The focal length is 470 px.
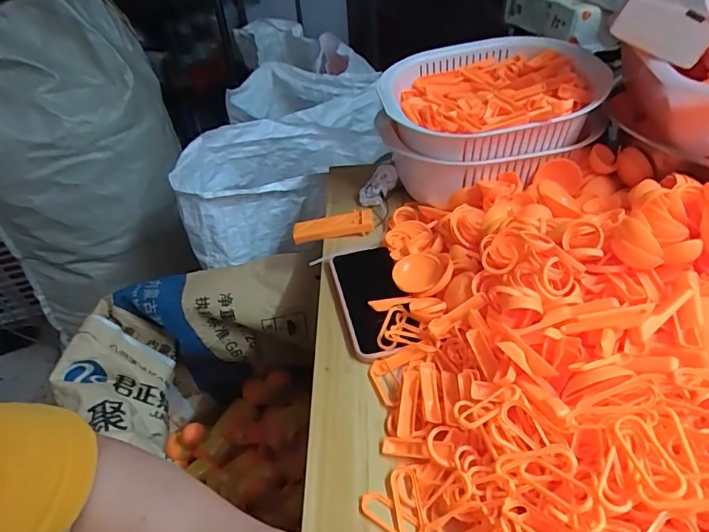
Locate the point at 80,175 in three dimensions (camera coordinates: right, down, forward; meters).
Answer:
(-0.600, -0.197, 1.029)

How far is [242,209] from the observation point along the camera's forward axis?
80.5 cm

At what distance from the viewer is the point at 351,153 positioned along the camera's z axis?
3.303ft

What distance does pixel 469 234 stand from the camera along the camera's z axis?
52.7 cm

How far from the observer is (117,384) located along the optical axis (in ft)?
2.346

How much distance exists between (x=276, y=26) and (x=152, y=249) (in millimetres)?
874

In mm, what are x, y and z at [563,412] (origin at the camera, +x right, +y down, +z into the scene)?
(148, 104, 331)

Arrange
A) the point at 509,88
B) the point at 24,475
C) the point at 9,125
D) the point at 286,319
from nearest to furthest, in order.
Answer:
the point at 24,475 → the point at 509,88 → the point at 286,319 → the point at 9,125

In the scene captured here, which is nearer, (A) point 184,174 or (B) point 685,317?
(B) point 685,317

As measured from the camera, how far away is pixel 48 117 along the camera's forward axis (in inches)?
39.53

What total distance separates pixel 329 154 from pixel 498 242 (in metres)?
0.614

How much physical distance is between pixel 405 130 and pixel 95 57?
0.888m

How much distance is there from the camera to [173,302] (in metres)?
0.727

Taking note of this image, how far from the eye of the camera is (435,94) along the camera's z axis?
0.643 meters

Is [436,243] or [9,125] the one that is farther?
[9,125]

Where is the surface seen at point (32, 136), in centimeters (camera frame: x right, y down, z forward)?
(-68.4, -27.6, 99.8)

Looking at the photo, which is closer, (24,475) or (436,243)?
(24,475)

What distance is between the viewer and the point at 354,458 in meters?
0.409

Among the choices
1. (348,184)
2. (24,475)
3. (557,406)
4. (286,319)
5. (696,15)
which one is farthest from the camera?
(348,184)

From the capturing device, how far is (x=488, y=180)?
599mm

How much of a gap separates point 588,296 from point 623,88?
398 millimetres

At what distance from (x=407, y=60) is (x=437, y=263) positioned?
0.322m

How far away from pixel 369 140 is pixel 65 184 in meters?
0.674
